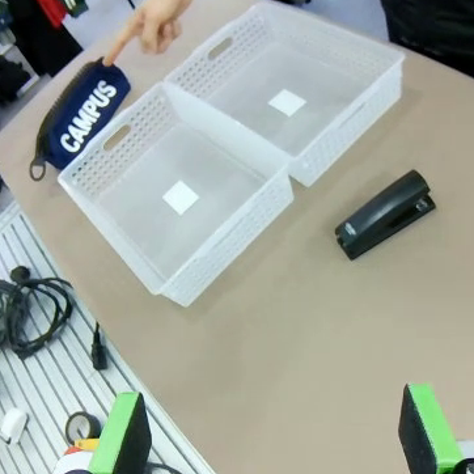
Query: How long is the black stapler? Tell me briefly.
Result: Physically, the black stapler is about 11.5 cm in length.
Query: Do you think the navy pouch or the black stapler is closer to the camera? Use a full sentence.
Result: Comparing the navy pouch with the black stapler, the nearer to the camera is the black stapler.
